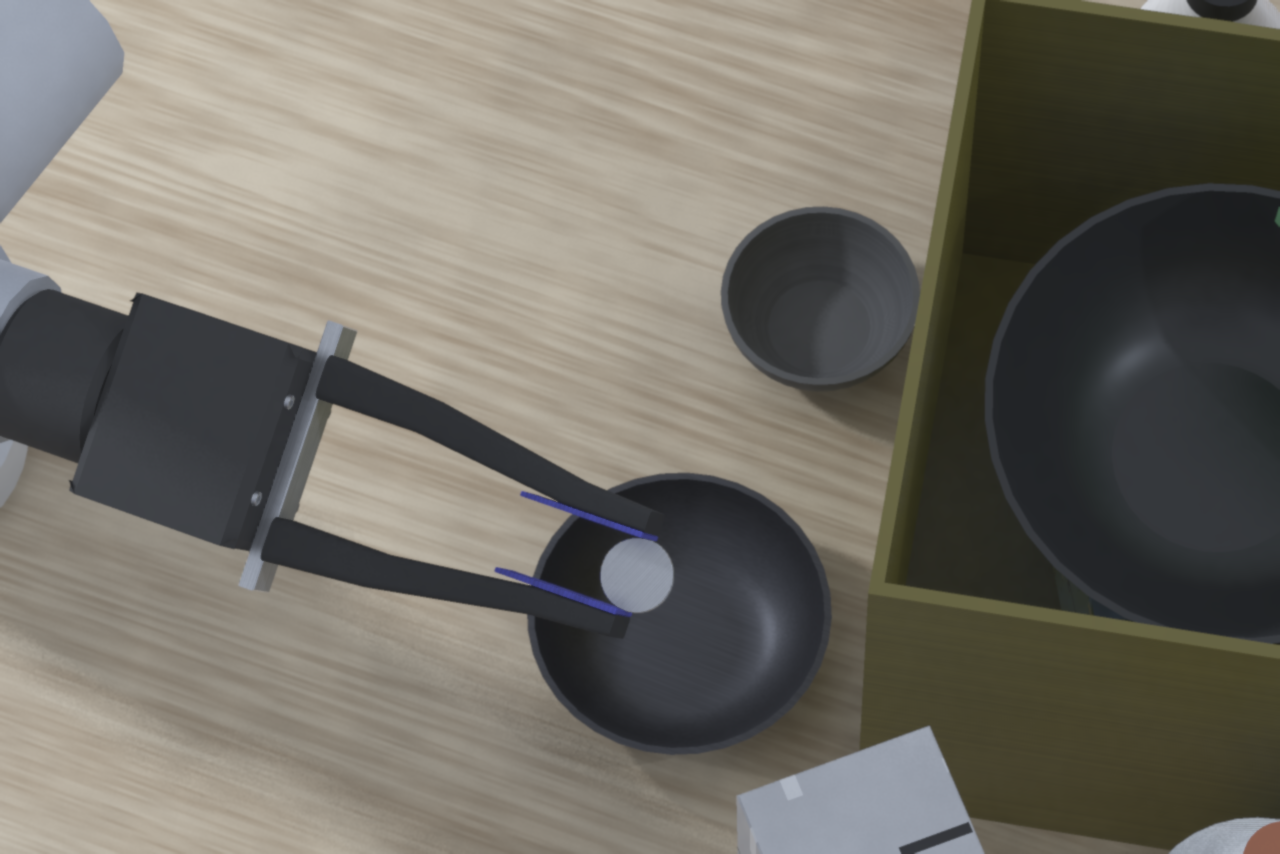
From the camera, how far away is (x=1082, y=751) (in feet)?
5.427

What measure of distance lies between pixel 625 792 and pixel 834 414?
0.632ft

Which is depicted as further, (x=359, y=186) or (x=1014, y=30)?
(x=359, y=186)

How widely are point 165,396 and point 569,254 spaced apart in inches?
18.08

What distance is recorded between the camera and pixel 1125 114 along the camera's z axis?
1715 millimetres

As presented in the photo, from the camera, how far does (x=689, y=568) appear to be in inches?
70.49

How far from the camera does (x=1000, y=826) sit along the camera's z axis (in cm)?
174.3

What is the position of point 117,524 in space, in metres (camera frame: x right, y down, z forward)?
(-0.222, 0.041, 1.811)

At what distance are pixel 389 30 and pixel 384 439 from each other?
202mm

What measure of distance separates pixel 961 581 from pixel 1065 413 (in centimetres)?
12.9

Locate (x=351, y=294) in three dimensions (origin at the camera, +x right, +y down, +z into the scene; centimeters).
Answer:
(-12.6, -5.8, 185.3)

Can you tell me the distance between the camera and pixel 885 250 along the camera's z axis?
182.6cm

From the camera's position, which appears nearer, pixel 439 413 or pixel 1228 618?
pixel 439 413

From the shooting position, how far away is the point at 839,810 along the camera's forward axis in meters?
1.520

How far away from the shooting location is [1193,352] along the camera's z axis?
5.578ft

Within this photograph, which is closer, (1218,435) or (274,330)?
(1218,435)

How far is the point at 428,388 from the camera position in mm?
1833
